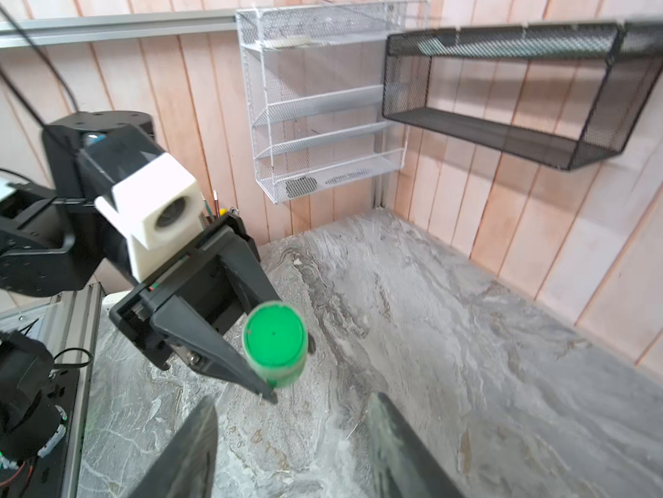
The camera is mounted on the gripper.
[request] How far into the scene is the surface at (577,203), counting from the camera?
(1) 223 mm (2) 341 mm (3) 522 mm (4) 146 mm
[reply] (3)
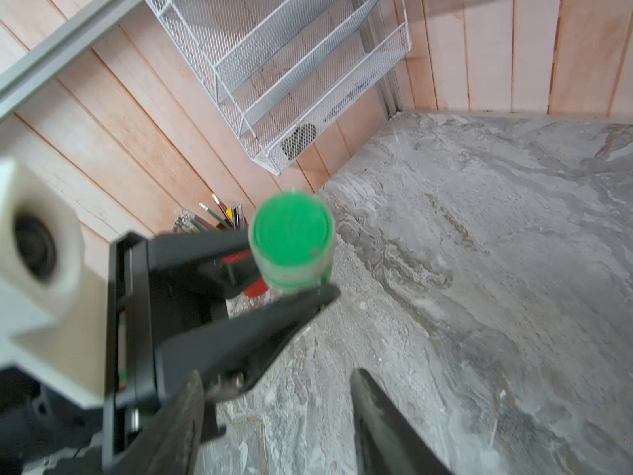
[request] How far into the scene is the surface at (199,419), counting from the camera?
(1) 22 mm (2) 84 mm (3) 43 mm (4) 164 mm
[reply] (2)
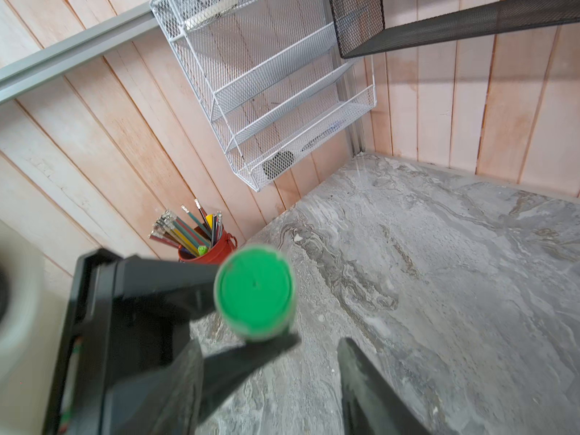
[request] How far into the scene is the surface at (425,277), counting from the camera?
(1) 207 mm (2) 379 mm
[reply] (2)
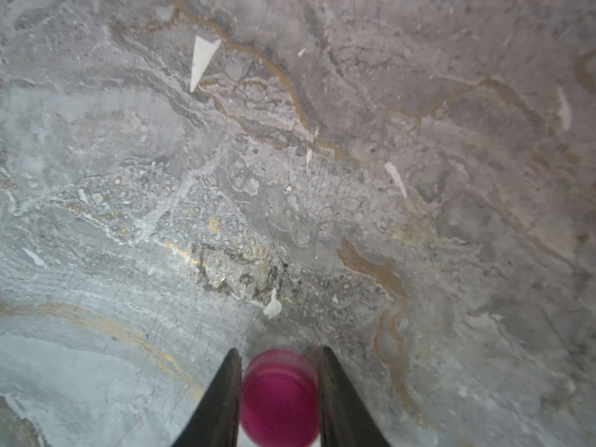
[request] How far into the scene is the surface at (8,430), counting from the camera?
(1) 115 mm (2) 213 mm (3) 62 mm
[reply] (1)
